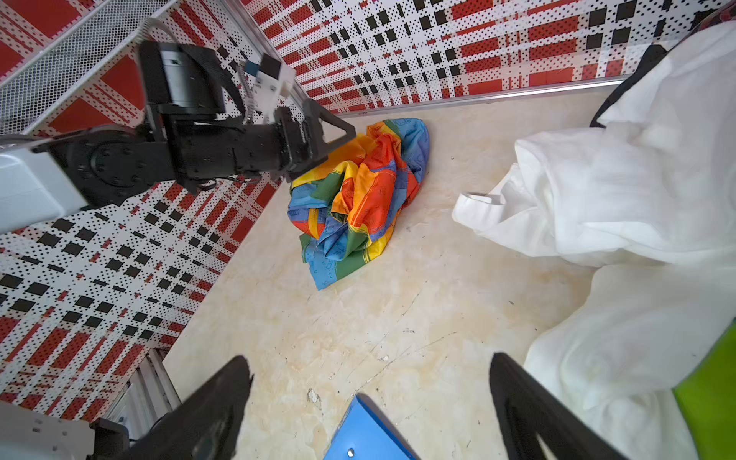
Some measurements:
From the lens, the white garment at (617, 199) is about 0.159 meters away.
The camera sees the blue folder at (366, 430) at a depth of 0.299 meters.
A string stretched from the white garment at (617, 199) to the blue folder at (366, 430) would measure 0.319 meters.
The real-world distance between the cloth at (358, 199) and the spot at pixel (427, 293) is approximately 0.155 meters.
